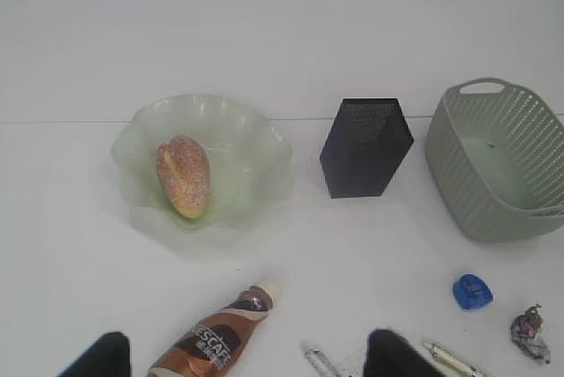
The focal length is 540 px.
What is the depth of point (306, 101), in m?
0.79
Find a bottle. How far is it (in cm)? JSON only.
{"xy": [196, 363], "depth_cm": 50.2}
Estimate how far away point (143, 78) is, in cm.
77.6
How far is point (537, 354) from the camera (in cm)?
60.5
